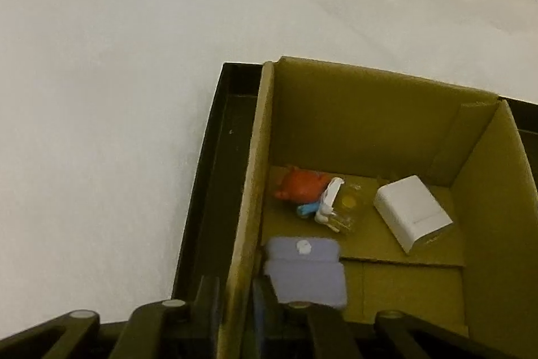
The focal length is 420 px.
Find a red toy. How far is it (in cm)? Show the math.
Position in the image: (299, 186)
Endpoints: (278, 182), (323, 191)
Size in the image = √((323 - 278)² + (191 - 182)²) = 46 px
Actual size ≈ 2.8 cm
Depth = focal length × actual size / size in the image = 420 × 2.8 / 46 = 25.6 cm
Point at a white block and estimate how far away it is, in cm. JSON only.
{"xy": [411, 211], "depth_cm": 24.6}
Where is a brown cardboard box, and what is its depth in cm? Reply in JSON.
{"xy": [507, 203], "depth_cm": 19.9}
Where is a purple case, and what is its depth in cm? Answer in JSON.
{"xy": [307, 269], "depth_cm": 20.5}
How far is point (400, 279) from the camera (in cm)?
24.0
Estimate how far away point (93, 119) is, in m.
0.338
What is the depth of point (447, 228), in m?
0.244
